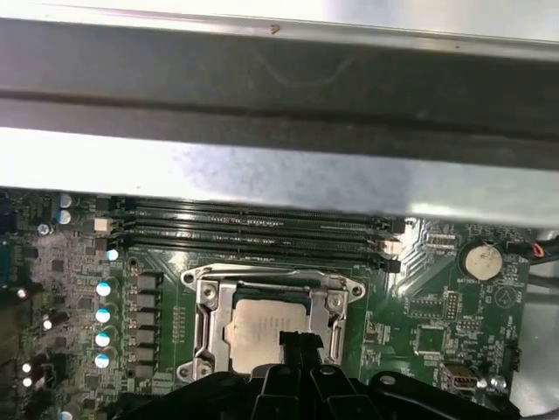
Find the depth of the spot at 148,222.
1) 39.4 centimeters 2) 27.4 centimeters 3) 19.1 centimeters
3) 19.1 centimeters
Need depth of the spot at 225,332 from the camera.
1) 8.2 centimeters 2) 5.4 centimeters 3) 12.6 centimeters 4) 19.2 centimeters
4) 19.2 centimeters
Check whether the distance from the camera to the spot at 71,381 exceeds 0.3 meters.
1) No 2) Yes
1) No
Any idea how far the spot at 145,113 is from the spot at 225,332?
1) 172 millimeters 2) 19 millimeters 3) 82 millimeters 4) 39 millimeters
1) 172 millimeters
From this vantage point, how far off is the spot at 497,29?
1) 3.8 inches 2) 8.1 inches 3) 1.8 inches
2) 8.1 inches
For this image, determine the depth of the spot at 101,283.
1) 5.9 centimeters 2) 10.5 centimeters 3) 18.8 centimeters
3) 18.8 centimeters
